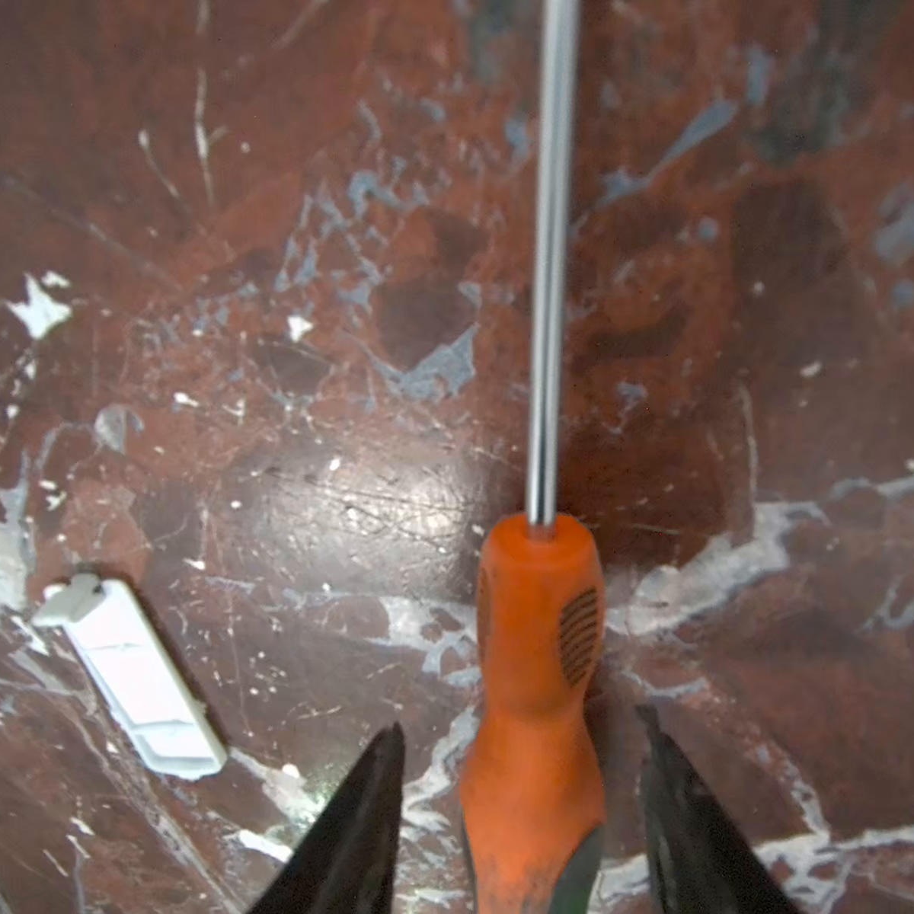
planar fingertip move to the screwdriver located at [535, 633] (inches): right 0.2; up 1.2
